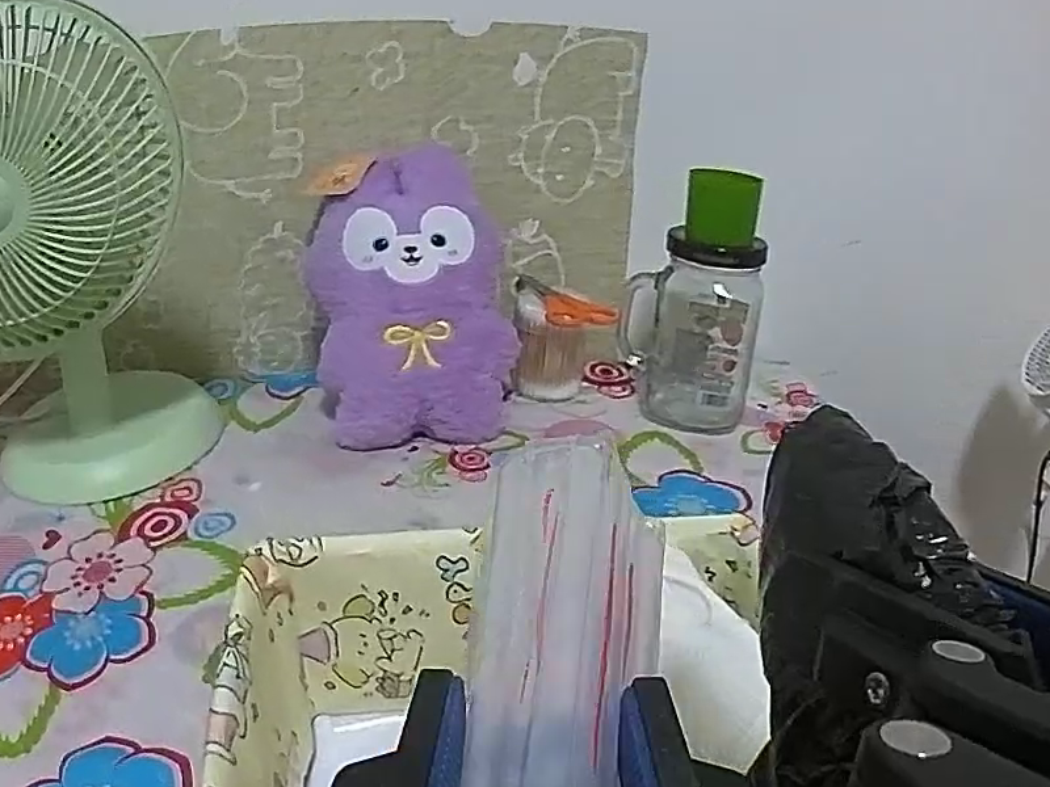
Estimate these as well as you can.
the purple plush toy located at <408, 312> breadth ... 12.0 centimeters.
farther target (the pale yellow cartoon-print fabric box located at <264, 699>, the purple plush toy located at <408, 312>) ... The purple plush toy.
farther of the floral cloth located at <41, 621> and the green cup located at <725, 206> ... The green cup.
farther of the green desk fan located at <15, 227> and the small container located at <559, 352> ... The small container.
